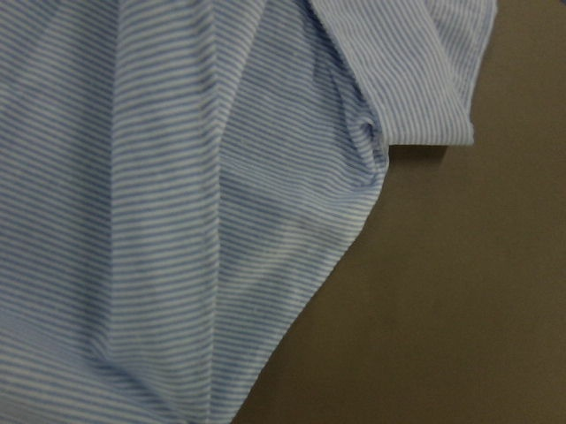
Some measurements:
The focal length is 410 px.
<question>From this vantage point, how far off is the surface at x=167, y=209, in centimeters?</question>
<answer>It's roughly 14.9 cm from the lens.</answer>
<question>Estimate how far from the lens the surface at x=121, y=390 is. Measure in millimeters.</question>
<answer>153 mm.</answer>
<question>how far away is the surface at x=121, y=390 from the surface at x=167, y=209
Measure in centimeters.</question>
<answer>About 7.1 cm apart.</answer>
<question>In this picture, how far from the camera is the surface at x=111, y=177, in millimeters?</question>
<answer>Estimated at 154 mm.</answer>
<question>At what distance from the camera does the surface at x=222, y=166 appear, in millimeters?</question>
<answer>Approximately 165 mm.</answer>
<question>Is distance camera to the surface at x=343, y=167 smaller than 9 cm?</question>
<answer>No.</answer>
